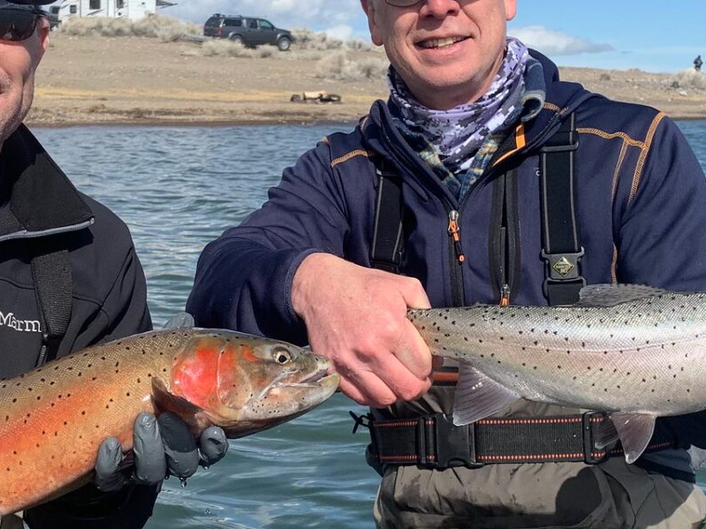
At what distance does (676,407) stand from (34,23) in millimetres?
2370

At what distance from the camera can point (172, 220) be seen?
57.0 ft

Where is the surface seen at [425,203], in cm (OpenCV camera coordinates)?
(25, -22, 423)

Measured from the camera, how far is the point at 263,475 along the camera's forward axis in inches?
303

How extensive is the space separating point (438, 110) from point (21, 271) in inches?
62.6

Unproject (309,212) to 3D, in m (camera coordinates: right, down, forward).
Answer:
(-0.16, -0.19, 4.36)

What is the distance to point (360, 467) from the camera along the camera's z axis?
7.90 meters

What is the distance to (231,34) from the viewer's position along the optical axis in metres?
59.6

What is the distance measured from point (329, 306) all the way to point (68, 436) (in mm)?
864

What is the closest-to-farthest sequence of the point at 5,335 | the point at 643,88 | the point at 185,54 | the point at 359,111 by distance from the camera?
1. the point at 5,335
2. the point at 359,111
3. the point at 185,54
4. the point at 643,88

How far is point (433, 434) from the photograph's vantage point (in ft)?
13.6

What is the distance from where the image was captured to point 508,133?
4.12 metres

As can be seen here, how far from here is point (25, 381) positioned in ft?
10.8

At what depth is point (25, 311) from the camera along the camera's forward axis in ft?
11.6

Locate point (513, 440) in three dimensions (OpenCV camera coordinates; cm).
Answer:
(55, 60, 413)

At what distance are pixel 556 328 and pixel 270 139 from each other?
28.9 metres

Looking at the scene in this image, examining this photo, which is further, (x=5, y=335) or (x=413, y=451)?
(x=413, y=451)

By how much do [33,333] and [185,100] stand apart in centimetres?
3621

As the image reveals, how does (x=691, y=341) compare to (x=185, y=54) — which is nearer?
(x=691, y=341)

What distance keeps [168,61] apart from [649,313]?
45.9 meters

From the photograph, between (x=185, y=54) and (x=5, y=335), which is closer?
(x=5, y=335)

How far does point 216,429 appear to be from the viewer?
3.32 metres

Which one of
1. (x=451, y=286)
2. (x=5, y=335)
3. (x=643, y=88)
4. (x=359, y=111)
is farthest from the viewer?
(x=643, y=88)
